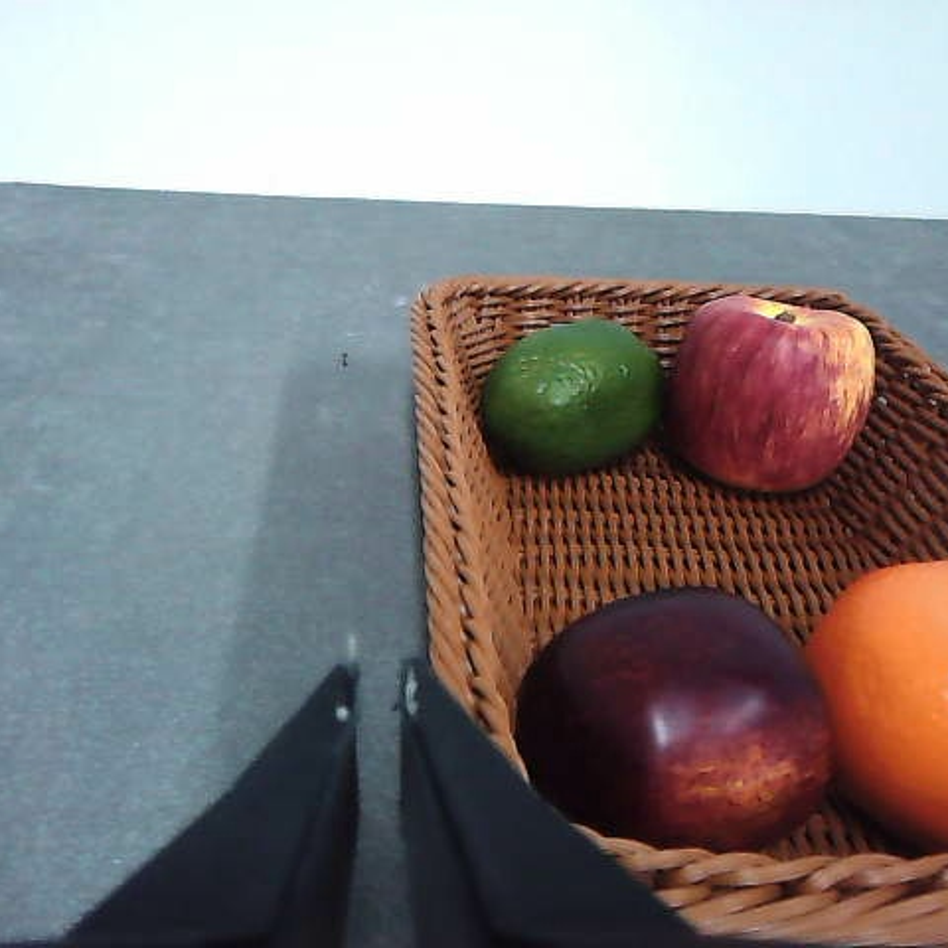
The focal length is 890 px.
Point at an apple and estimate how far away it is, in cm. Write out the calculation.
Position in the image: (769, 395)
Opposite edges: (753, 489), (785, 304)
Span in pixels = √((785 - 753)² + (489 - 304)²) = 188 px
Actual span ≈ 7.0 cm
Depth = focal length × actual span / span in pixels = 890 × 7.0 / 188 = 33.1 cm
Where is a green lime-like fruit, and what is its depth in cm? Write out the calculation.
Position in the image: (571, 395)
Opposite edges: (484, 418), (660, 374)
Span in pixels = √((660 - 484)² + (418 - 374)²) = 181 px
Actual span ≈ 7.2 cm
Depth = focal length × actual span / span in pixels = 890 × 7.2 / 181 = 35.4 cm
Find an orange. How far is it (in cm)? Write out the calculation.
Position in the image: (901, 652)
Opposite edges: (900, 565), (900, 834)
Span in pixels = 834 - 565 = 269 px
Actual span ≈ 6.6 cm
Depth = focal length × actual span / span in pixels = 890 × 6.6 / 269 = 21.8 cm
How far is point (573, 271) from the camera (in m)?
0.60
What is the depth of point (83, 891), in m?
0.22
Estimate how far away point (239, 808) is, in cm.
8.7
